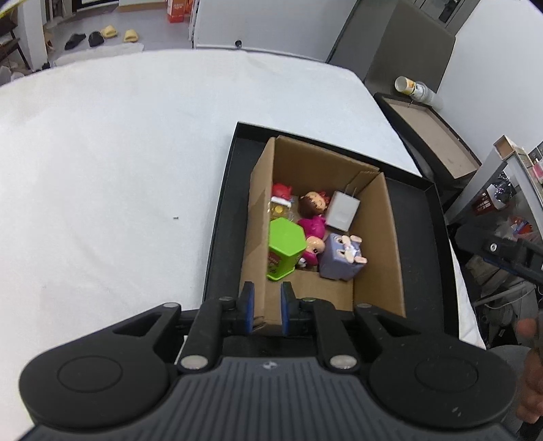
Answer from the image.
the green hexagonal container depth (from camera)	26.2 cm
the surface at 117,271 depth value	25.6 cm
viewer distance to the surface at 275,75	54.8 cm
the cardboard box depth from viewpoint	29.7 cm
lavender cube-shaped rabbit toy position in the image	342,260
